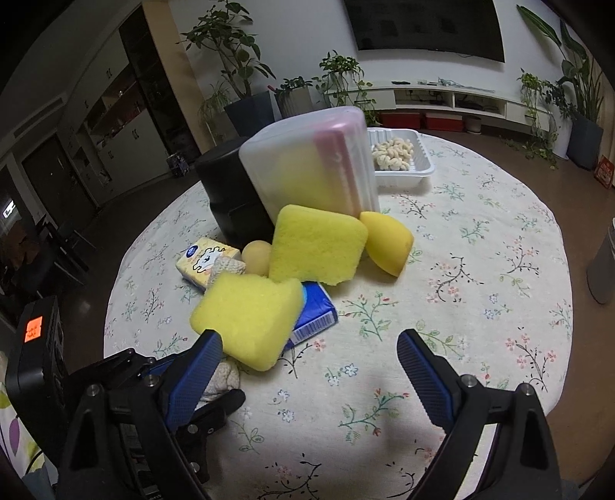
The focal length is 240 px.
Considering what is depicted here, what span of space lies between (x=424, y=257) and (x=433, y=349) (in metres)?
0.089

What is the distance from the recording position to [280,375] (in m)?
0.161

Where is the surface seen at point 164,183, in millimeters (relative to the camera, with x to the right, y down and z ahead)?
(-1717, -1001, 2321)

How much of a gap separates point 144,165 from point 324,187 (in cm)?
333.7

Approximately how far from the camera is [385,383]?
5.47 inches

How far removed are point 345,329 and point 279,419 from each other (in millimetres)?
84

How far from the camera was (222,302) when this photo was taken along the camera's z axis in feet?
0.502

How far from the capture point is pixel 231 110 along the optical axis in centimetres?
160.8

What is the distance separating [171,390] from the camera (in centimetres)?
6.4

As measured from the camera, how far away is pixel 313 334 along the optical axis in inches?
7.01

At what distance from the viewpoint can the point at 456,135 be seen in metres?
1.397

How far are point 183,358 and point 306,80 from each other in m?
2.153

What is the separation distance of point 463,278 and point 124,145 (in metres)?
3.652

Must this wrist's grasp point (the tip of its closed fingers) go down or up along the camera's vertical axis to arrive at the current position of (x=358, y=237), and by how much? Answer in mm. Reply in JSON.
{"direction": "up", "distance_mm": 58}

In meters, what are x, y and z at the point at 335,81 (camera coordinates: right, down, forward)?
(0.207, -1.411, 1.379)

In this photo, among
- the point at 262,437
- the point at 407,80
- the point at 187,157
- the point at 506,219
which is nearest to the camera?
the point at 262,437

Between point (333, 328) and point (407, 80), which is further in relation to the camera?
point (407, 80)

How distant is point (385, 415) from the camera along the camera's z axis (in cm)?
12.4

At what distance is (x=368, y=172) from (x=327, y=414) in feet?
0.597

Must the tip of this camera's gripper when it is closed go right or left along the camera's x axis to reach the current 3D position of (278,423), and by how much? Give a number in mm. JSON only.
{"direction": "left", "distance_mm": 21}

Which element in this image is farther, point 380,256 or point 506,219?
point 506,219

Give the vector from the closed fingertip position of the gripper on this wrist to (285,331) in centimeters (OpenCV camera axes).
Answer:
(-1.5, 0.4, 1.5)

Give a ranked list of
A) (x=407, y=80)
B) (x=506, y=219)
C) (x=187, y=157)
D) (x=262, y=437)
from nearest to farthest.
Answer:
(x=262, y=437) < (x=506, y=219) < (x=407, y=80) < (x=187, y=157)

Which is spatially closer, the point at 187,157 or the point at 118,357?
the point at 118,357

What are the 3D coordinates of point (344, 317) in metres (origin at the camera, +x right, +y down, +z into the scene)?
(0.029, 0.040, 0.182)

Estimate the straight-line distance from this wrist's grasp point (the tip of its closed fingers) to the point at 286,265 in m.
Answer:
0.055

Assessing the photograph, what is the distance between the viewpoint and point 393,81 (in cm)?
141.0
